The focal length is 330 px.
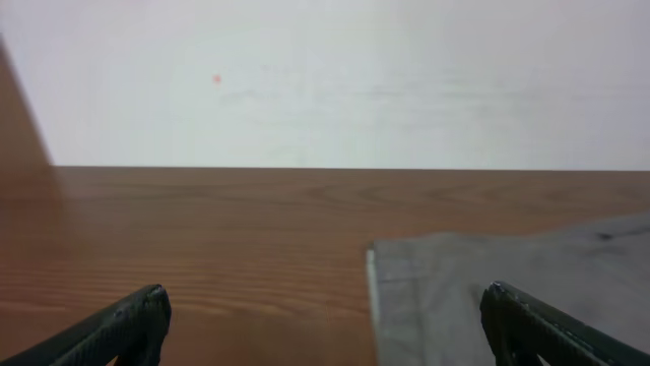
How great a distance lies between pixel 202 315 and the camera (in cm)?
31.7

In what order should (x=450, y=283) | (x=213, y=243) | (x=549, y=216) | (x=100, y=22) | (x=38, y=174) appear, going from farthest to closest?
(x=38, y=174) → (x=100, y=22) → (x=549, y=216) → (x=213, y=243) → (x=450, y=283)

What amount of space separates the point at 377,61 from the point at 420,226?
27.2 cm

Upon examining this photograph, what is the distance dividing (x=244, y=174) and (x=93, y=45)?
1.033 ft

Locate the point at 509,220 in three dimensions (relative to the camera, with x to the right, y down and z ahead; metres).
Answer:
(0.259, 0.052, 0.466)

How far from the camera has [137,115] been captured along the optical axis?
57.8 centimetres

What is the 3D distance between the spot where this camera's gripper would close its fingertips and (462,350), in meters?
0.250

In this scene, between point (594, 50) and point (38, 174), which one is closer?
point (594, 50)

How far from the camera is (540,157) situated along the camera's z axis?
60.1 cm

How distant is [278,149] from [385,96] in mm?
210

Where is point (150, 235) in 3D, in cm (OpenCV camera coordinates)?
(-23.2, 6.8, 43.2)

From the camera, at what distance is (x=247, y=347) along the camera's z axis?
11.31 inches

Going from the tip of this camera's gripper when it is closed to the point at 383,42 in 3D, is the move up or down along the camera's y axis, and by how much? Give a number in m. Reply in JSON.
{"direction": "up", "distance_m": 0.257}

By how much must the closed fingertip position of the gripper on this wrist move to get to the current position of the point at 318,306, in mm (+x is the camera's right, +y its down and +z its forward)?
(-8, 89, 233)

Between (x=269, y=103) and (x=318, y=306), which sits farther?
(x=269, y=103)

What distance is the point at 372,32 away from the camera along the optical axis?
51.4cm

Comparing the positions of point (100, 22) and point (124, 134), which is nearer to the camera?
point (100, 22)

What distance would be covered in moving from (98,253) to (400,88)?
494 millimetres

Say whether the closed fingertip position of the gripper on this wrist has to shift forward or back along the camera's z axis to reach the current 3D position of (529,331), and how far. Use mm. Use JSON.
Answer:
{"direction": "back", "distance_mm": 20}

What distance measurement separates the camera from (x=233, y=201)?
51.0 centimetres

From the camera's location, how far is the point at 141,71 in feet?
1.787

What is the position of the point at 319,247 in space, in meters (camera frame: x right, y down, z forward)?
(-0.009, 0.079, 0.411)

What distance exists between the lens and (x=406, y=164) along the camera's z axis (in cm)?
61.0

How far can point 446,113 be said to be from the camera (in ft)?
1.863

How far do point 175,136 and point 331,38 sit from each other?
326 millimetres

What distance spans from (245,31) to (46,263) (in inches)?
16.19

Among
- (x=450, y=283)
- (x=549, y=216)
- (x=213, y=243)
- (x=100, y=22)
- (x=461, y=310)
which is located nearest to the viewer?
(x=461, y=310)
